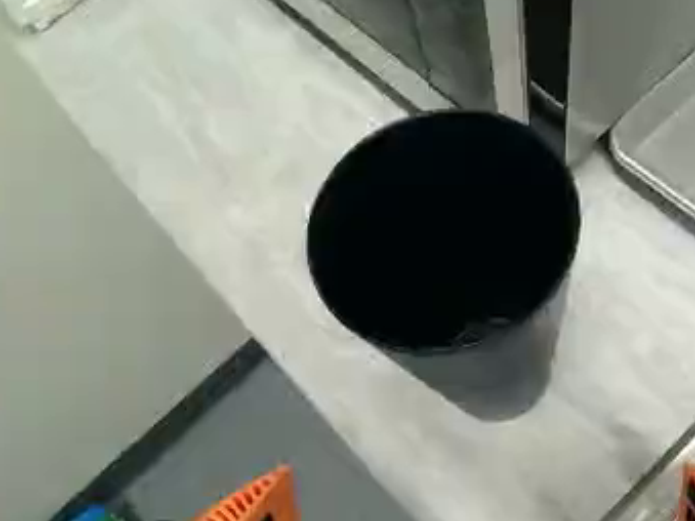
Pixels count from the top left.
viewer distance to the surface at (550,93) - 25.5 centimeters
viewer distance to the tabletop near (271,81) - 49.0 centimeters
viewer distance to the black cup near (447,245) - 24.0 centimeters
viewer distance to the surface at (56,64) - 59.5 centimeters
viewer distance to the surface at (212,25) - 54.3 centimeters
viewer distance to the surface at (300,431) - 126.8 centimeters
